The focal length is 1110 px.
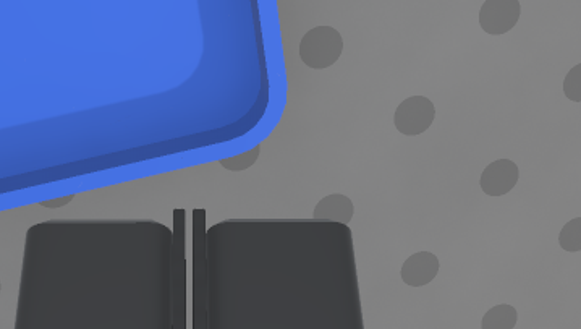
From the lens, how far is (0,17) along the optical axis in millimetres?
323

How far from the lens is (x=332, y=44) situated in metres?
0.36

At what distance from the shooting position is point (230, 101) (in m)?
0.36

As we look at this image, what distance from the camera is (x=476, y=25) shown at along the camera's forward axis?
37.2 centimetres

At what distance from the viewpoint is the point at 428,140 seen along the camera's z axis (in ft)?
1.27
